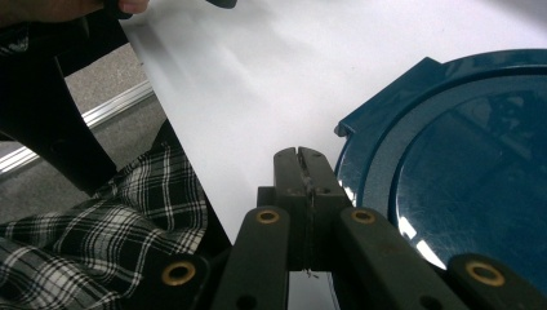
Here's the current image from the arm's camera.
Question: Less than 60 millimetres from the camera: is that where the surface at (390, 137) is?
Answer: no

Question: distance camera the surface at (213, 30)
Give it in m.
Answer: 0.254 metres

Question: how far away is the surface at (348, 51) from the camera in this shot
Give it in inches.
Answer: 8.7 inches

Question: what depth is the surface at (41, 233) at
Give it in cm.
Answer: 26.3 centimetres

